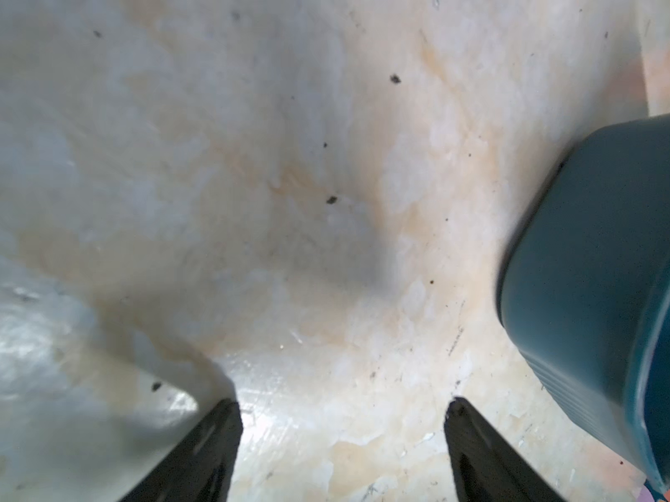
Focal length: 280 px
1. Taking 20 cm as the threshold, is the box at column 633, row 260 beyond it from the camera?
No
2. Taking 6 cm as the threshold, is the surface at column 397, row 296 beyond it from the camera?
Yes
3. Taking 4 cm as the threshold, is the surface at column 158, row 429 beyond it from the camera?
Yes
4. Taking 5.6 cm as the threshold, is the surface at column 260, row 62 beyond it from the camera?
Yes
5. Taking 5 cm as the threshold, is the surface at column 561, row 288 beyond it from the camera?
Yes
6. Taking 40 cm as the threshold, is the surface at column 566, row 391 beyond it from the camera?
No
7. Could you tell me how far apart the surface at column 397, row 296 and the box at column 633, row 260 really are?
About 9.6 cm
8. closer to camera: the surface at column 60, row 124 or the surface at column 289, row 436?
The surface at column 60, row 124
